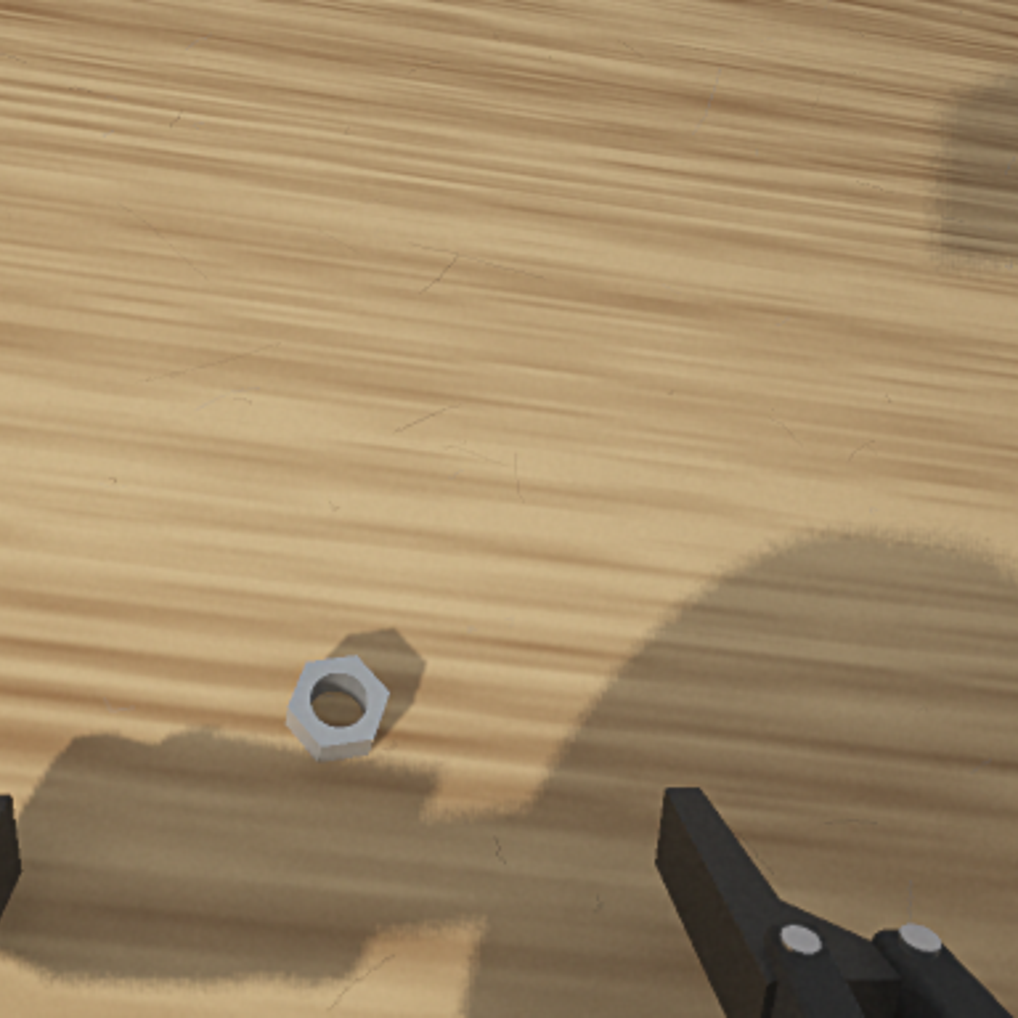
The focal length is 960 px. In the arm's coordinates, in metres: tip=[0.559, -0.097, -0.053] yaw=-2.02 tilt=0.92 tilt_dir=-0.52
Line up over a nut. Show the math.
Nut: at (351, 685)
Spot straight below the gripper: (335, 850)
Error right in the picture ≈ 0.002 m
Error up in the picture ≈ 0.029 m
Picture right, in the arm's axes = (cos(yaw), sin(yaw)) = (cos(-2.02), sin(-2.02)) = (-0.434, -0.901)
Picture up, in the arm's axes = (-sin(yaw), cos(yaw)) = (0.901, -0.434)
Move = error right × picture right + error up × picture up = 0.002 × (-0.434, -0.901) + 0.029 × (0.901, -0.434) = (0.025, -0.014) m
Target = tip + move = (0.559, -0.097) + (0.025, -0.014) = (0.584, -0.111) m
Distance to move = √(0.025² + (-0.014)²) = 0.029 m
Lined up already (within 0.02 m)? 0.029 ≥ 0.02, so no
